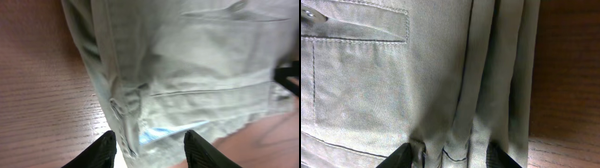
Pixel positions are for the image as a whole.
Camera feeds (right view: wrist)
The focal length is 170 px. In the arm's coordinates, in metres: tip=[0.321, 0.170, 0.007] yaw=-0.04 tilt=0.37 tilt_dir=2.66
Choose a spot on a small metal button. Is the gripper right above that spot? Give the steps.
Small metal button: pixel (303, 12)
Spot straight below the gripper: (449, 155)
Offset right in the image: about -0.069 m
Offset up in the image: about 0.075 m
Image right, in the arm's axes = (cos(yaw), sin(yaw)) = (cos(-0.04), sin(-0.04)) = (0.999, -0.040)
Image up, in the arm's axes = (-sin(yaw), cos(yaw)) = (0.040, 0.999)
Move = offset right * image right + offset up * image up = -0.069 * (0.999, -0.040) + 0.075 * (0.040, 0.999) = (-0.066, 0.078) m
Goal = tip + move = (0.321, 0.170) + (-0.066, 0.078) = (0.255, 0.248) m
Length of the move = sqrt((-0.066)^2 + 0.078^2) = 0.102 m
Lined up (within 0.02 m)? 0.102 >= 0.02, so no
